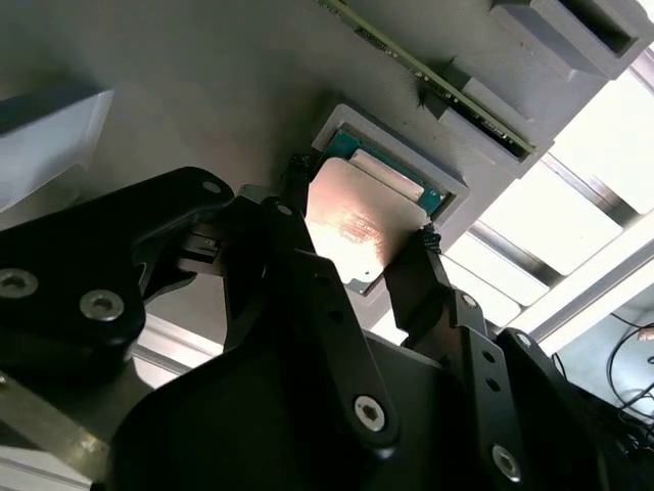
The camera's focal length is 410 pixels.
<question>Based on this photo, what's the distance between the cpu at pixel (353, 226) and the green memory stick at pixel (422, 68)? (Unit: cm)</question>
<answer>5.8 cm</answer>
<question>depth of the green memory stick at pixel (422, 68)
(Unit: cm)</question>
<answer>11.4 cm</answer>
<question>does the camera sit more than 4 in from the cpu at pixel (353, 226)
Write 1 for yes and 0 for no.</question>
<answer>1</answer>
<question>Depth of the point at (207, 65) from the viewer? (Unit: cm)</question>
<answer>13.6 cm</answer>
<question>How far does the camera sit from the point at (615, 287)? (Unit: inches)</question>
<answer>7.5 in</answer>
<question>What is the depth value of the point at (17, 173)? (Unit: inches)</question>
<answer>4.5 in</answer>
